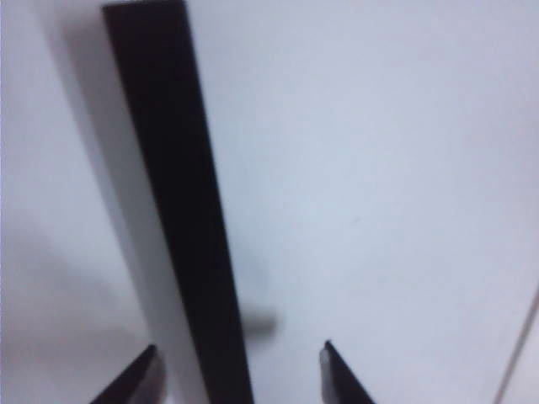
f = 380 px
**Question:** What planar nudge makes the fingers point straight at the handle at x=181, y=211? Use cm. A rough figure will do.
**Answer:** 1 to the left / 3 up

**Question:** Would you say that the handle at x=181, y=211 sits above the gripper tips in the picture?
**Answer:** yes

